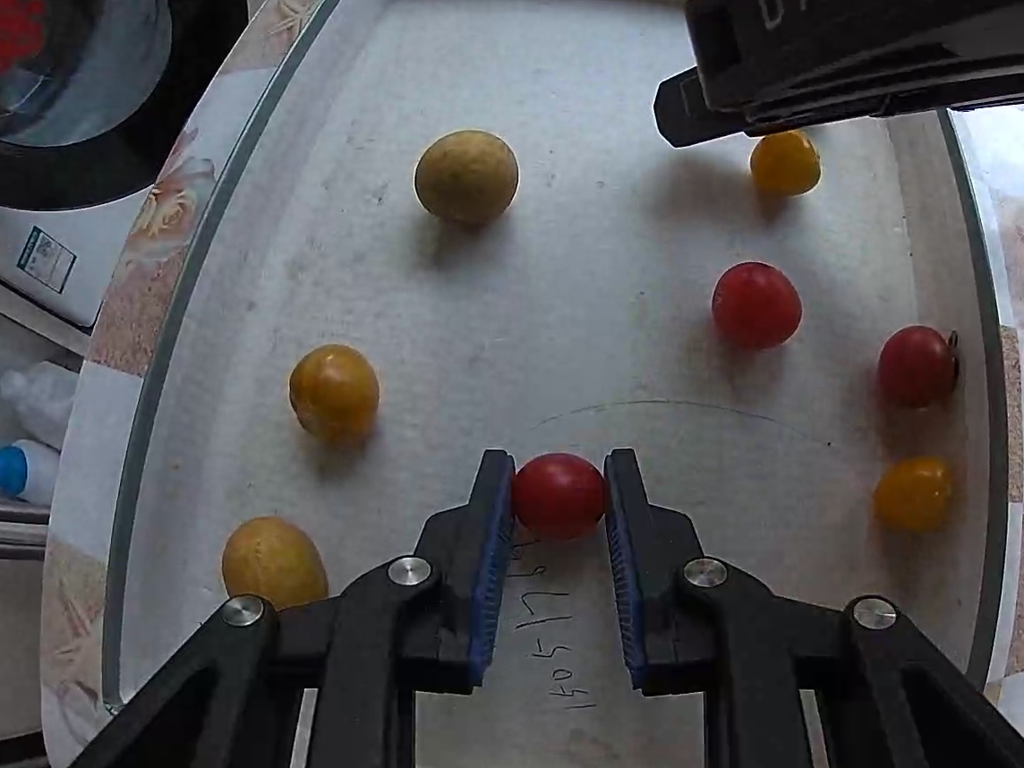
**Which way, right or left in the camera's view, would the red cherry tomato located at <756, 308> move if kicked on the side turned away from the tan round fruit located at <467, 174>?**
Left

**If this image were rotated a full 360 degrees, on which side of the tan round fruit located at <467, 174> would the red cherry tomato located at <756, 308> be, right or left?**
Right

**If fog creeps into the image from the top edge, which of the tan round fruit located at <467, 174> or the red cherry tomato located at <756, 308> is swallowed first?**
The tan round fruit

